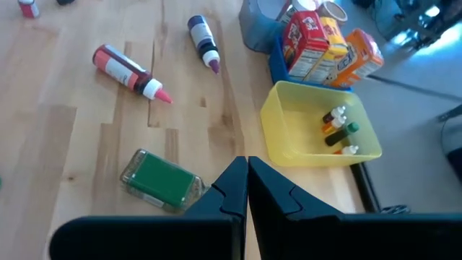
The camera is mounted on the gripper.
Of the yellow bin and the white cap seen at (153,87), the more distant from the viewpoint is the yellow bin.
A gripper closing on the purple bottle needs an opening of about 3.2 cm.
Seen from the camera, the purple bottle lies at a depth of 40.9 cm.
